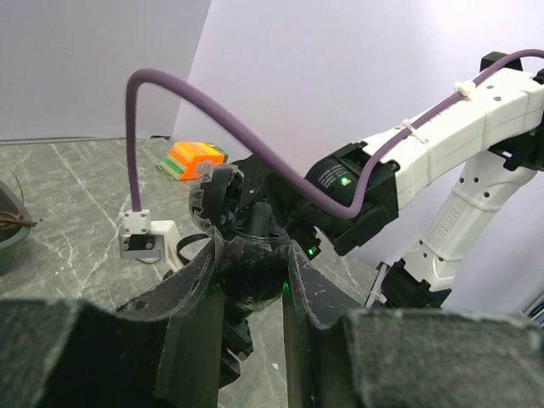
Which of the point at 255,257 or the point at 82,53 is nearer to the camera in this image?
the point at 255,257

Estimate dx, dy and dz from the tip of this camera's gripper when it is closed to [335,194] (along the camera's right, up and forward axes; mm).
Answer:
(61, 28, 135)

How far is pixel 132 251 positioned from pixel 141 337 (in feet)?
0.838

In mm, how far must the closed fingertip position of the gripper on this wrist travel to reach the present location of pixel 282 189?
112

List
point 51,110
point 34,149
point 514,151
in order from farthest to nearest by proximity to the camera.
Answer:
point 51,110
point 34,149
point 514,151

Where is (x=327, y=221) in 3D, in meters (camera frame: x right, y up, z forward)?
(0.047, -0.013, 0.277)

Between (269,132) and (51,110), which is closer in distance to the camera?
(51,110)

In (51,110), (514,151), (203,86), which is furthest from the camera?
(203,86)

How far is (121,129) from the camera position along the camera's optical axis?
872 mm

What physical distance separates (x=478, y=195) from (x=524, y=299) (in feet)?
1.490

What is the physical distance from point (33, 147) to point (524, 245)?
1015 mm

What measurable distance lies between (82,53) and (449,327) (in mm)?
840

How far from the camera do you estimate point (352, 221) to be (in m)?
0.275

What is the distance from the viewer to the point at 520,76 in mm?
318

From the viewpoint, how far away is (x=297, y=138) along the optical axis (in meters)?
0.847

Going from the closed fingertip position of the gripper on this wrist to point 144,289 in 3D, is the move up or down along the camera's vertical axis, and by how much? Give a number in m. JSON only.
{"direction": "down", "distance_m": 0.097}

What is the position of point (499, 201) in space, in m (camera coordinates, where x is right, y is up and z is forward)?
(0.280, 0.006, 0.404)

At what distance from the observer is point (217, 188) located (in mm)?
105

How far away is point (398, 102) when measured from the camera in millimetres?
724

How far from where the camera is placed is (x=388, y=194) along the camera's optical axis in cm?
28.7

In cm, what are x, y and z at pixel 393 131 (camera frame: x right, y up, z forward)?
(11.7, 7.2, 31.8)

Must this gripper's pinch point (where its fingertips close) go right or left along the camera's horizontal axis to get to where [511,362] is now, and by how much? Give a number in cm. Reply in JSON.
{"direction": "right", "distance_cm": 2.9}

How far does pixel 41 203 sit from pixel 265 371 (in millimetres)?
430

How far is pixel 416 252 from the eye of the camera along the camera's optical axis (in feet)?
1.564

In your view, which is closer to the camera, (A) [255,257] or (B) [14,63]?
(A) [255,257]

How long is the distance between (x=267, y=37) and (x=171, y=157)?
1.252ft

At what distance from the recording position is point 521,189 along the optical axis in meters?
0.656
